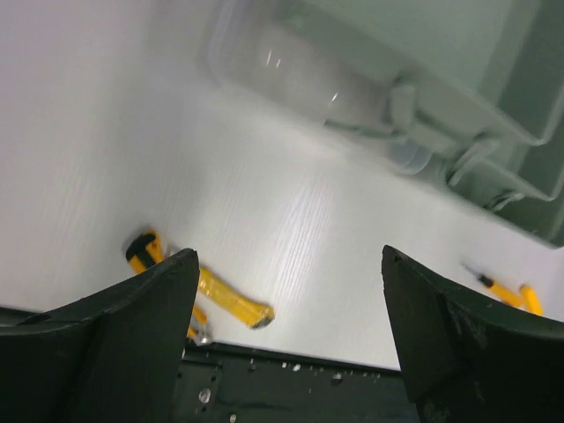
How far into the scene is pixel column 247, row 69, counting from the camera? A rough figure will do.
Looking through the camera, pixel column 247, row 69 is about 14 inches away.
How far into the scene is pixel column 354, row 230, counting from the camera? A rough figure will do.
Looking through the camera, pixel column 354, row 230 is about 17 inches away.
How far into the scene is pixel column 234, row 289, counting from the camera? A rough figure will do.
Looking through the camera, pixel column 234, row 289 is about 16 inches away.
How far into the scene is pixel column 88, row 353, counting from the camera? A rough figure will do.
Looking through the camera, pixel column 88, row 353 is about 3 inches away.
